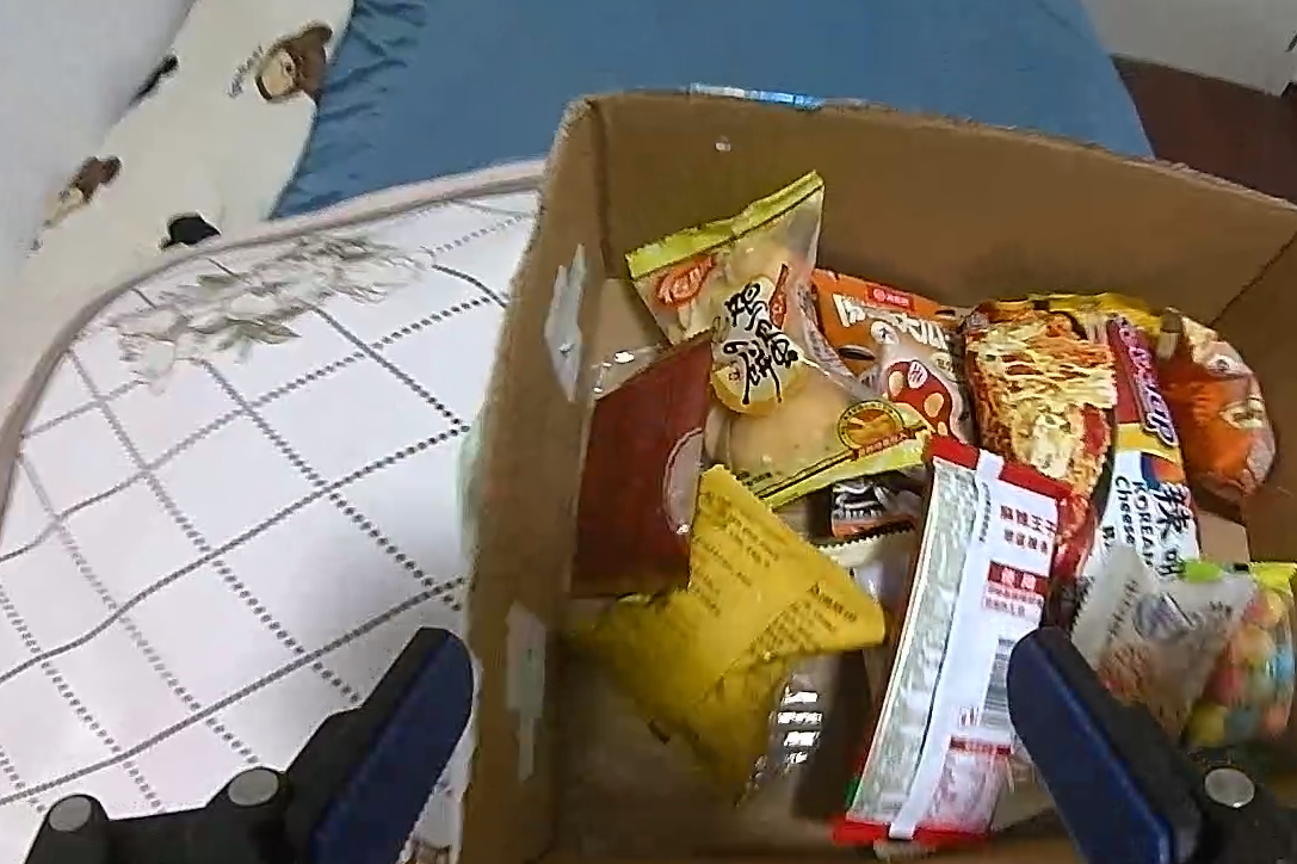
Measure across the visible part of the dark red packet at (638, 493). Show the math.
Real size ≈ 9.0 cm
Edges: (623, 595), (658, 359)
Apparent size = √((658 − 623)² + (595 − 359)²) = 239 px
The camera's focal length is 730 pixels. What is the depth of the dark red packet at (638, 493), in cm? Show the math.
Depth = focal length × real size ÷ apparent size = 730 × 9.0 ÷ 239 = 27.5 cm
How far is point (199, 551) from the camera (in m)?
0.253
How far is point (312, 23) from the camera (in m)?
0.938
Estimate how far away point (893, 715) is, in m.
0.221
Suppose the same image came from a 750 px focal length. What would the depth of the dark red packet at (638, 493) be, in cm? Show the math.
Depth = focal length × real size ÷ apparent size = 750 × 9.0 ÷ 239 = 28.2 cm
